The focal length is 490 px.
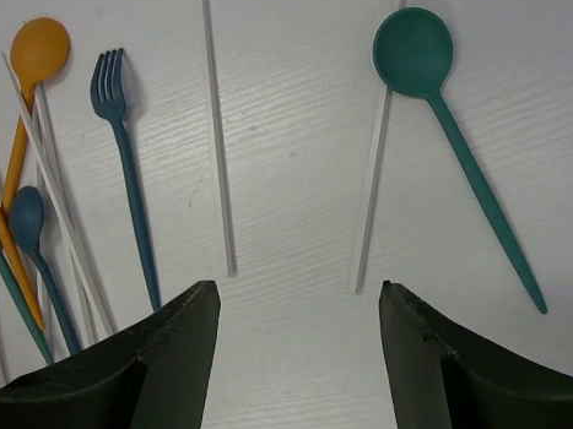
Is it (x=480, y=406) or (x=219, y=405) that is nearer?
(x=480, y=406)

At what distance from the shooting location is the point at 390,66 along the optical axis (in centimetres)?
25.7

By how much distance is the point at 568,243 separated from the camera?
24.8cm

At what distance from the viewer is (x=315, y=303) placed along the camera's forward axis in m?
0.29

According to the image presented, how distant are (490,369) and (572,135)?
21.3 cm

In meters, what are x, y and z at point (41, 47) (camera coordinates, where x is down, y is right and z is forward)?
(-0.112, -0.163, 0.325)

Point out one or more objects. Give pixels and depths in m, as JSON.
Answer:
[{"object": "blue spoon", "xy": [32, 228], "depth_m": 0.330}, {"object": "teal spoon", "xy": [460, 141], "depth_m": 0.255}, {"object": "orange spoon", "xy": [37, 55], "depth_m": 0.325}, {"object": "blue fork", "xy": [128, 164], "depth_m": 0.315}]

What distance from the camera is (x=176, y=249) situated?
31.4cm

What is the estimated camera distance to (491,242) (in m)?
0.26

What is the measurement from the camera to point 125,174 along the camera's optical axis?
31.6cm

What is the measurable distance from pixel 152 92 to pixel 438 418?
27.9cm

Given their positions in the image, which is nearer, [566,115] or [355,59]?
[566,115]

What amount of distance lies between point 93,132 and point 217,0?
0.12 meters

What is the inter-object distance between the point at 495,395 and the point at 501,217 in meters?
0.21

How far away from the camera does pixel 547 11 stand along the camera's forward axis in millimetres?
245

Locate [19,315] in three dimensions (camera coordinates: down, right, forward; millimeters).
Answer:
(75, -197, 355)

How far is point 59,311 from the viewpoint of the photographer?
0.34m

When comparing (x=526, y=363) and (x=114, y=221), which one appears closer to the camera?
(x=526, y=363)
